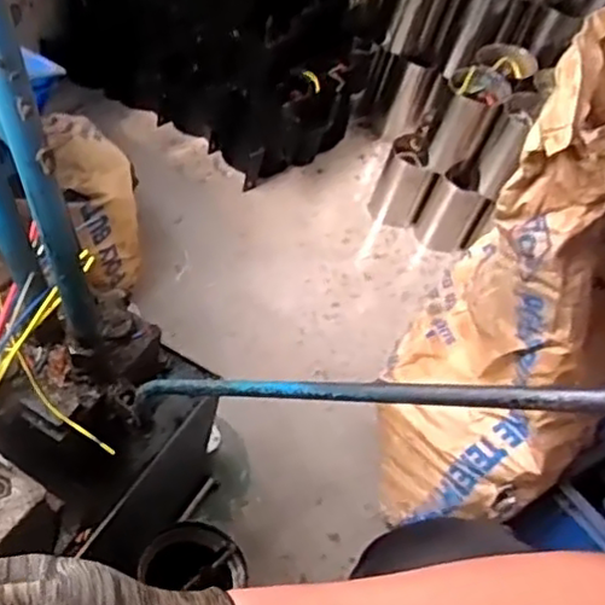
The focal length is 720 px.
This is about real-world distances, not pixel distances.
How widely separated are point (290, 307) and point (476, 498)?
1.496 ft

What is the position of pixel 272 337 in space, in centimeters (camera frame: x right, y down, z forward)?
(-5.5, 6.0, 117.6)

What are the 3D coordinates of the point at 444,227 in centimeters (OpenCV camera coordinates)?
(22.4, -11.5, 137.6)

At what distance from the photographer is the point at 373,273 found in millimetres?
1303

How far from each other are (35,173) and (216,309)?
0.719 metres

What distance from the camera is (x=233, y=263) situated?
4.174 ft

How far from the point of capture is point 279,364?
1.144m

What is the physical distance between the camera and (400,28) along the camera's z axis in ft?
4.831

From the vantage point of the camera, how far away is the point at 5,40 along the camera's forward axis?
0.425m

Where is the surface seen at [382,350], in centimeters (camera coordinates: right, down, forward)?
(11.3, 8.4, 120.7)

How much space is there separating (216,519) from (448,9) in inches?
37.97

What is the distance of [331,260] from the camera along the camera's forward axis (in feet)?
4.363

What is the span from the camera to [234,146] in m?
1.416

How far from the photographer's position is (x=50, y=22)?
4.674ft

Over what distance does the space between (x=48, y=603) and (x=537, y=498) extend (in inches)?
29.47

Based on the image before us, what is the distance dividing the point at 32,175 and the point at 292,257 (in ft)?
2.803

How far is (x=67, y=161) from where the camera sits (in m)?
1.035

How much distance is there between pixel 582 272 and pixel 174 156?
2.846 feet
